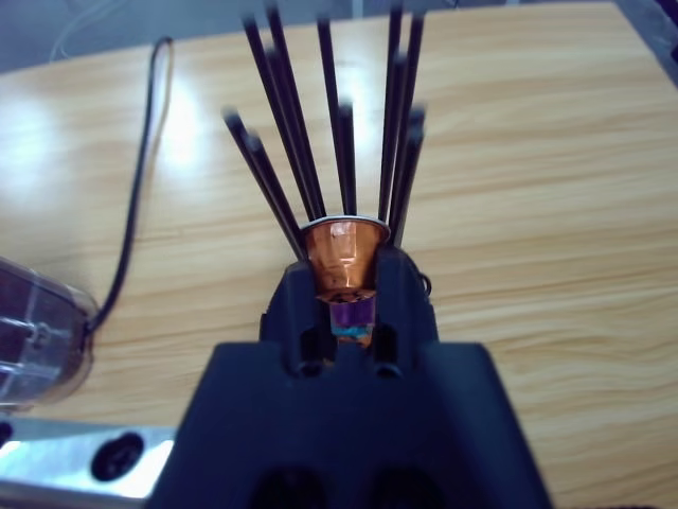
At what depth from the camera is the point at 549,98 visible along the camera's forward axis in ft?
1.116

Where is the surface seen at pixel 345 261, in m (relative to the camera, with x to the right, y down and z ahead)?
(-0.001, -0.003, 0.109)

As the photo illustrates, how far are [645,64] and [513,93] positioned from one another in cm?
18.4

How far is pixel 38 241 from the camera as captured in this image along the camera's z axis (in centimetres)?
29.2

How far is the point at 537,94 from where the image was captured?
0.342m

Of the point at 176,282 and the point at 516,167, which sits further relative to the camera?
the point at 516,167

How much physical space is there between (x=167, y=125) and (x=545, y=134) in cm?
39.8

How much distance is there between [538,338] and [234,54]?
444mm

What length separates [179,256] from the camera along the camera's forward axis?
0.282 meters

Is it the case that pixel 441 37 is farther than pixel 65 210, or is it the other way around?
pixel 441 37

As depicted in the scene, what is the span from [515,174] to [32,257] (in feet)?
1.519

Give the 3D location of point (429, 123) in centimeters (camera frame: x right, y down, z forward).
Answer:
(8.6, -15.4, 33.1)

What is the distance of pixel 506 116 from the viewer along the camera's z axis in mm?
332

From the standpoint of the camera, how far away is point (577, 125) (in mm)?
325

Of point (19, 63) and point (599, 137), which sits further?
point (19, 63)

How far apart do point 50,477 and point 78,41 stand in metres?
2.261

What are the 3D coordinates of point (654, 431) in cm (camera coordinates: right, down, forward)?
(22.3, 11.7, 21.9)

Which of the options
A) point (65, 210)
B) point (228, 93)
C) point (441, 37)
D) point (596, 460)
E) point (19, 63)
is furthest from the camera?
point (19, 63)

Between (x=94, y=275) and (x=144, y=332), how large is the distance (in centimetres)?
7.6

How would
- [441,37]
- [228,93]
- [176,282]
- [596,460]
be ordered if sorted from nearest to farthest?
[596,460]
[176,282]
[228,93]
[441,37]

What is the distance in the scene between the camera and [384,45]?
1.240 feet

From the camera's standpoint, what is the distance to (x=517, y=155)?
313 millimetres

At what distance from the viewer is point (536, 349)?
0.803 feet
